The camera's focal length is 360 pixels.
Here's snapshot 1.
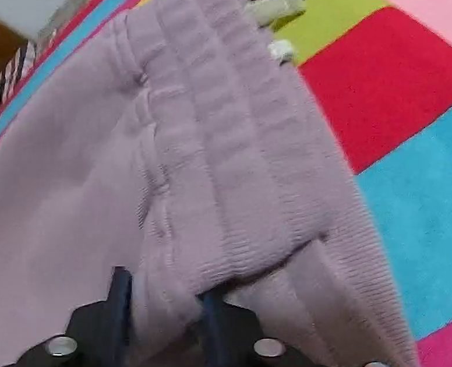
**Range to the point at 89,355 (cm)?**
7 cm

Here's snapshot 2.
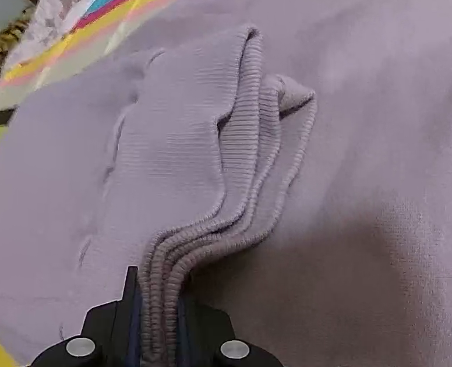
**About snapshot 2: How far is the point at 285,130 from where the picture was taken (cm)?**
15 cm

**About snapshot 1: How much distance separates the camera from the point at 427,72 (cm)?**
13 cm

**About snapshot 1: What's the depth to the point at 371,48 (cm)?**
15 cm

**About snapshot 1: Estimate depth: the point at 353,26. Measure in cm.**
16 cm

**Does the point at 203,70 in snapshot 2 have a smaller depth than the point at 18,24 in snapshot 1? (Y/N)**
Y

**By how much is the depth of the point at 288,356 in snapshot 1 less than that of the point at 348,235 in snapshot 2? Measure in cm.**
5 cm

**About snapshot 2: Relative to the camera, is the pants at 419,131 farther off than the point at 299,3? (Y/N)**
N

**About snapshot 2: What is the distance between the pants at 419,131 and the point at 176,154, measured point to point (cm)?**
10 cm

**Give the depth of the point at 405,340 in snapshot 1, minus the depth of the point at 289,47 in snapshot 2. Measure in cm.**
-8 cm

